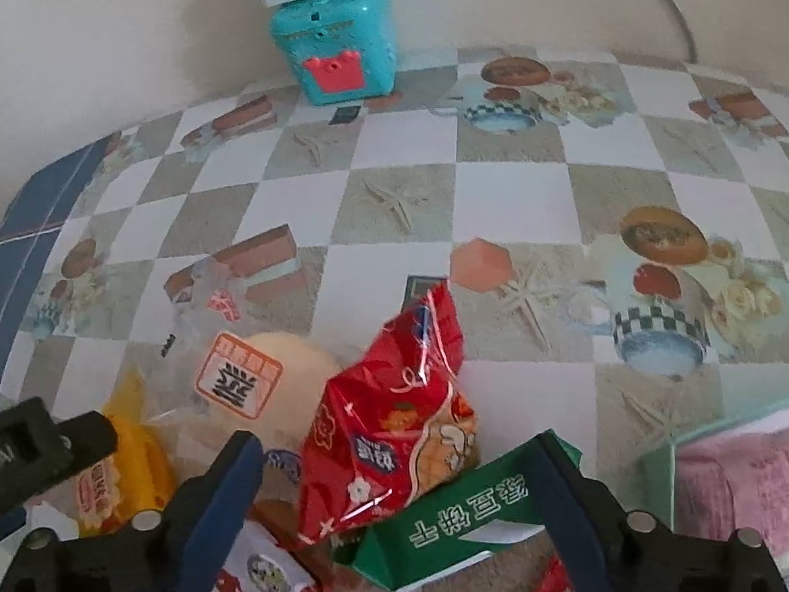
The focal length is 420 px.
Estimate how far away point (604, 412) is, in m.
0.155
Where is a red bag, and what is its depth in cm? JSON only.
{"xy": [395, 428], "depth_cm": 11.7}
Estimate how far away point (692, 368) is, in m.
0.152
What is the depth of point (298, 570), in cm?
13.3
